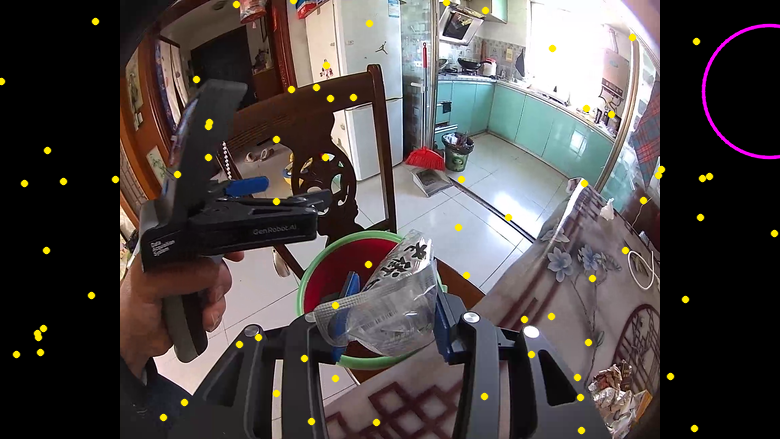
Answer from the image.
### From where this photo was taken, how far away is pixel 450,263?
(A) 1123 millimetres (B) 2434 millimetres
(A) 1123 millimetres

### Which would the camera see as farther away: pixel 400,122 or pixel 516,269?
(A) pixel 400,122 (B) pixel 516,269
(A) pixel 400,122

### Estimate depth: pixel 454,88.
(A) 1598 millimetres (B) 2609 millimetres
(A) 1598 millimetres

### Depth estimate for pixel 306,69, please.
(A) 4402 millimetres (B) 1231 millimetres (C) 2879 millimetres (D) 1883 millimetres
(B) 1231 millimetres

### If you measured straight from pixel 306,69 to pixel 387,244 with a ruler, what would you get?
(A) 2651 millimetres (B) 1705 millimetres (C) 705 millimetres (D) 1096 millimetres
(B) 1705 millimetres

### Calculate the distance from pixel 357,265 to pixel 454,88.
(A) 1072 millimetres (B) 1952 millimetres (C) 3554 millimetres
(B) 1952 millimetres

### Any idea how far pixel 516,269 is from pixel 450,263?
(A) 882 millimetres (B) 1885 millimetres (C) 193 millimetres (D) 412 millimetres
(A) 882 millimetres

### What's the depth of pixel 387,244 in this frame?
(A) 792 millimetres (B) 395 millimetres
(B) 395 millimetres

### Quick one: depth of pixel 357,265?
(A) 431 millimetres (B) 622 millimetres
(A) 431 millimetres

